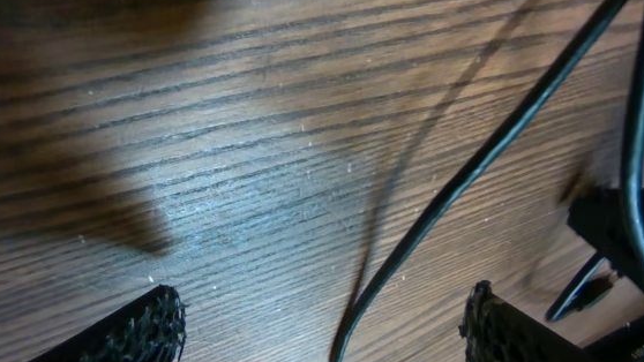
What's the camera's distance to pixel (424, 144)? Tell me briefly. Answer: Pixel (424, 144) appears at a camera distance of 0.118 meters.
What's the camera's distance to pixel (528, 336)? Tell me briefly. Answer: Pixel (528, 336) appears at a camera distance of 0.071 meters.
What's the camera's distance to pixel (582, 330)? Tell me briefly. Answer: Pixel (582, 330) appears at a camera distance of 0.318 meters.
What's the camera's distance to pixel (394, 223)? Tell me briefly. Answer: Pixel (394, 223) appears at a camera distance of 0.135 meters.
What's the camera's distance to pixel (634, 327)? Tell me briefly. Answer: Pixel (634, 327) appears at a camera distance of 0.365 meters.
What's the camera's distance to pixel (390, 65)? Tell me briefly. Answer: Pixel (390, 65) appears at a camera distance of 0.097 meters.
